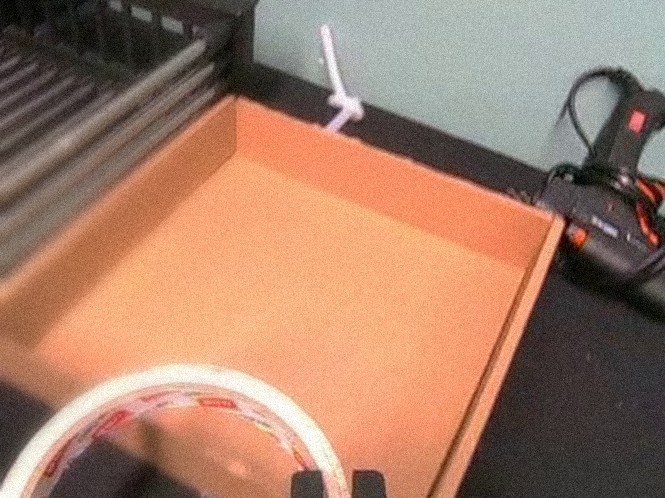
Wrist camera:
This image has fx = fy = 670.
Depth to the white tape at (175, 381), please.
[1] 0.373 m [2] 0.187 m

2

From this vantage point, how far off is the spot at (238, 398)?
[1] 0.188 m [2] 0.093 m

1

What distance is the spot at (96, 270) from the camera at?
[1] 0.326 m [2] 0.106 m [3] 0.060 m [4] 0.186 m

1

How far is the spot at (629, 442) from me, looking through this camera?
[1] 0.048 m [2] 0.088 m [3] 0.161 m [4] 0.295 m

4

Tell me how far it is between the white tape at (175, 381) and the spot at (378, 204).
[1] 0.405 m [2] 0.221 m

2

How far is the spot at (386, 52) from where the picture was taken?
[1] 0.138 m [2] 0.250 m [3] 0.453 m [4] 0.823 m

3

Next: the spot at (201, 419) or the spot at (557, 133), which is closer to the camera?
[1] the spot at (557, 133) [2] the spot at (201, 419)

2

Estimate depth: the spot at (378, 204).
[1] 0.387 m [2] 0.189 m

1

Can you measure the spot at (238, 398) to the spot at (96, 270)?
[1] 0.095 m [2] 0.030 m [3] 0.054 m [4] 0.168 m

4

